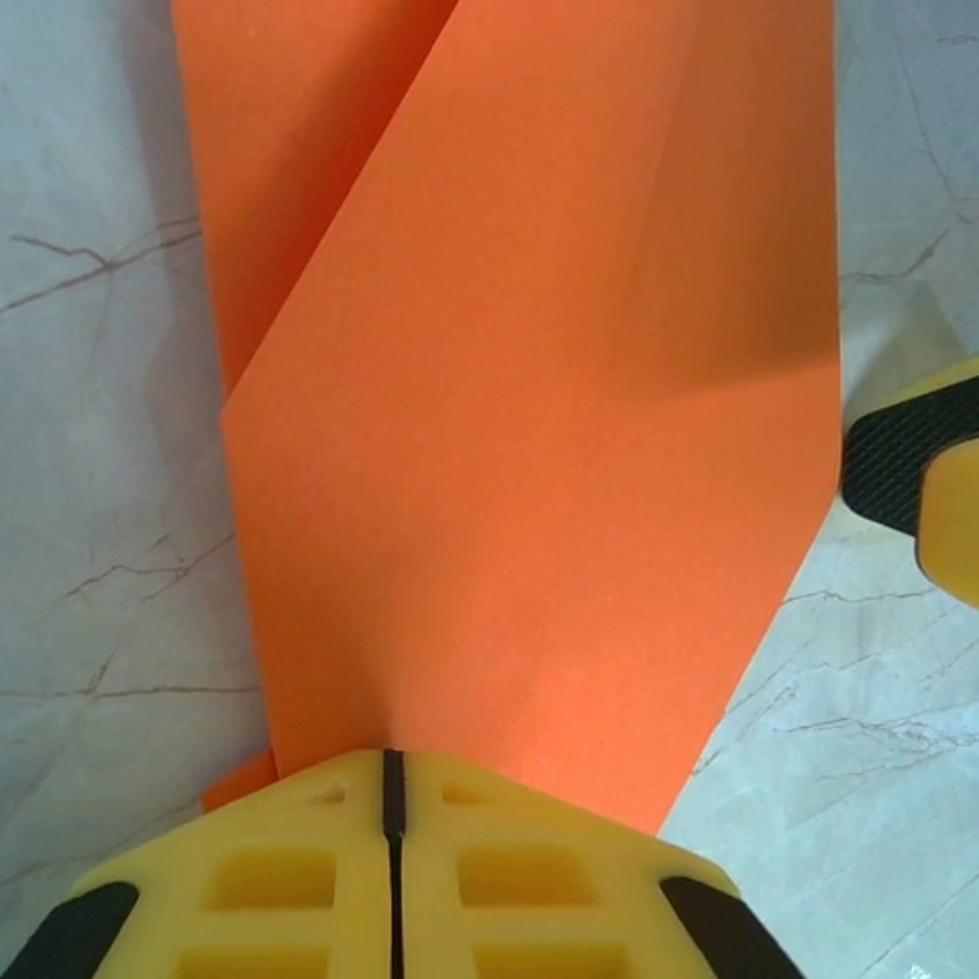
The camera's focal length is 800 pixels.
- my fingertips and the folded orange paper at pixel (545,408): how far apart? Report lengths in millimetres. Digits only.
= 48
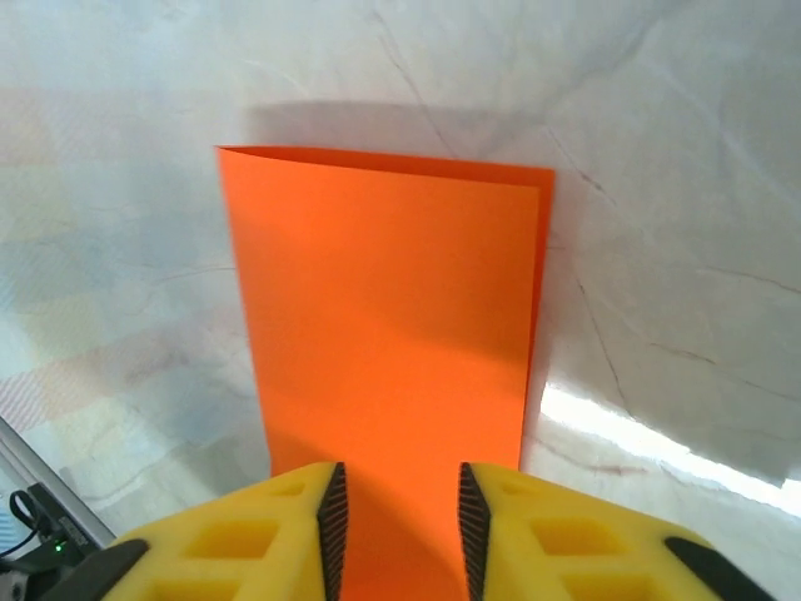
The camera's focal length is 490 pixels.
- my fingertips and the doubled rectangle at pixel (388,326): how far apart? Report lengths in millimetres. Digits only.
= 46
